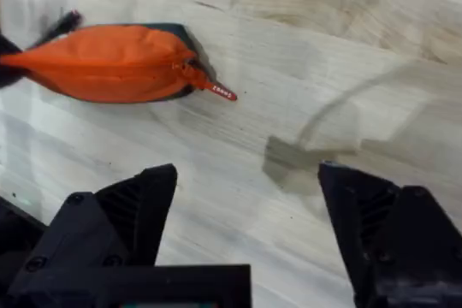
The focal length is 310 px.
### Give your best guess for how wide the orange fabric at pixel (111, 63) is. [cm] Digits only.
7.7

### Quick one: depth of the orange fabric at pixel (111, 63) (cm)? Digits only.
28.3

